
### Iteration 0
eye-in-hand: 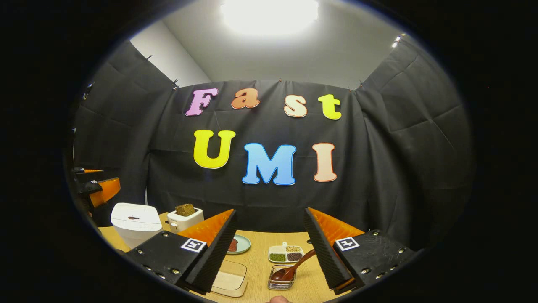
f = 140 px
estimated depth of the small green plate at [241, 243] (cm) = 51.7
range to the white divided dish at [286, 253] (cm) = 43.6
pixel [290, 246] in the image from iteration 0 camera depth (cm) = 50.3
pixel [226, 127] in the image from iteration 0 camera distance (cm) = 95.3

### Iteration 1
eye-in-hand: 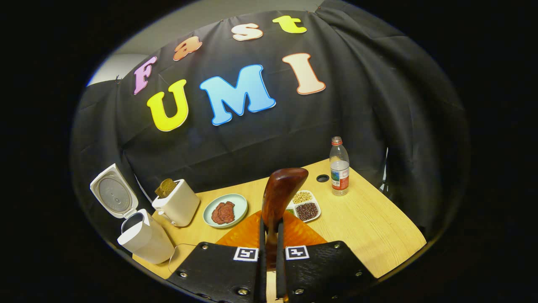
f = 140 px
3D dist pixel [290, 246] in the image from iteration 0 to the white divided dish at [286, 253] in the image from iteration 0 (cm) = 7.3

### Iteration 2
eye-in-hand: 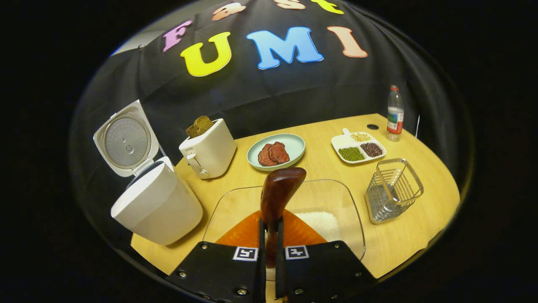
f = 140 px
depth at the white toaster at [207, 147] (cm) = 36.9
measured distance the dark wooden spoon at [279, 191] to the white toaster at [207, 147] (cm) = 34.3
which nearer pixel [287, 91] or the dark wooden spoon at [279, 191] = dark wooden spoon at [279, 191]

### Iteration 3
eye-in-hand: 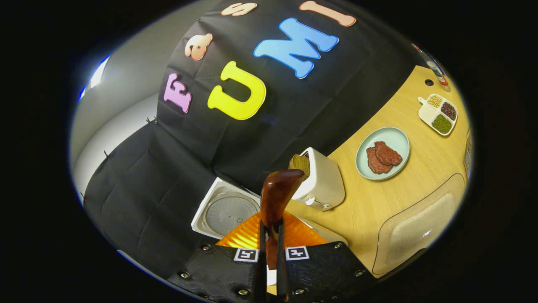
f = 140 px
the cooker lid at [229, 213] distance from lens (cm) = 37.8
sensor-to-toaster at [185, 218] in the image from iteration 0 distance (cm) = 45.5
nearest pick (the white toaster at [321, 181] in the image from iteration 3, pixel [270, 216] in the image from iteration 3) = pixel [270, 216] in the image from iteration 3
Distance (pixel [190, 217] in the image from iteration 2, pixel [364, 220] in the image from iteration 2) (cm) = 35.4
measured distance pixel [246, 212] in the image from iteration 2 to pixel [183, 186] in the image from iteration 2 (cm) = 15.6
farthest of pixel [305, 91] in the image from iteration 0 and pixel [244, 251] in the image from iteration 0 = pixel [305, 91] in the image from iteration 0
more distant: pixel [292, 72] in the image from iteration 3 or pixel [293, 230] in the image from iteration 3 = pixel [292, 72] in the image from iteration 3
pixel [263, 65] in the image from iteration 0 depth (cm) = 204.1
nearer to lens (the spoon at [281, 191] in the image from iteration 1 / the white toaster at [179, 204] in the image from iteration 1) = spoon
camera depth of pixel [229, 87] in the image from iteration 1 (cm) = 59.7
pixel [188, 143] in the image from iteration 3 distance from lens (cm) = 93.5
